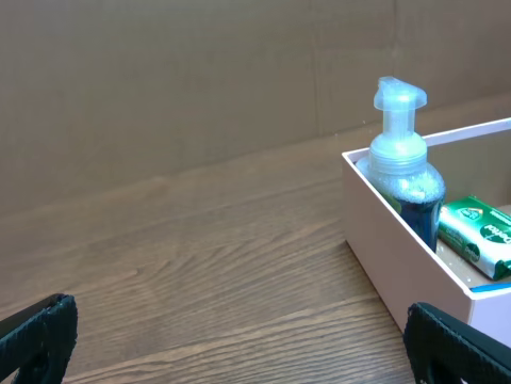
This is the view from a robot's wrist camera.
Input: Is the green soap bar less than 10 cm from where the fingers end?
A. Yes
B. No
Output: B
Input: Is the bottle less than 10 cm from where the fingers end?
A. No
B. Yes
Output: A
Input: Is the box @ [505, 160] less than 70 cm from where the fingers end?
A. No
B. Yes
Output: B
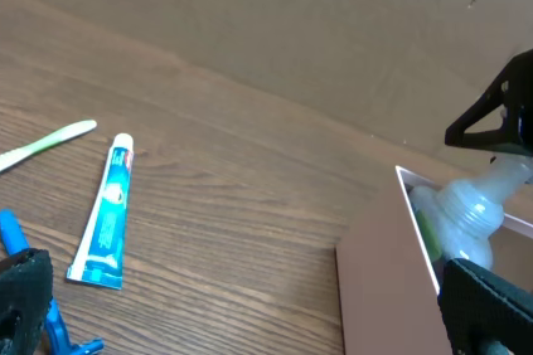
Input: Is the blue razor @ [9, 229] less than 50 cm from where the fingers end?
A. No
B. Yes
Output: B
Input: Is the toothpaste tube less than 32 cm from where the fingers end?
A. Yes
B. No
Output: A
